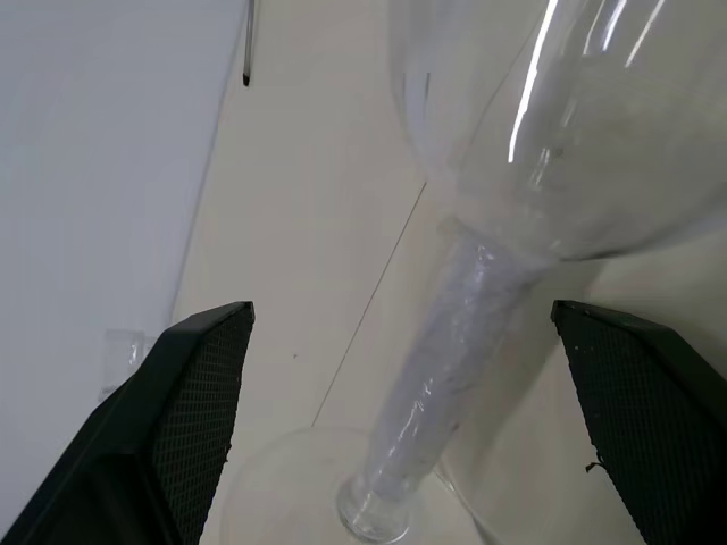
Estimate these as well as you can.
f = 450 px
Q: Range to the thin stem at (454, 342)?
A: 12.0 cm
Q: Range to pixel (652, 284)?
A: 9.2 cm
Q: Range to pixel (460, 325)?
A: 11.7 cm
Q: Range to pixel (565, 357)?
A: 10.0 cm
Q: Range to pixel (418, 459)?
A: 14.1 cm
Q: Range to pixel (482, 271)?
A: 10.6 cm
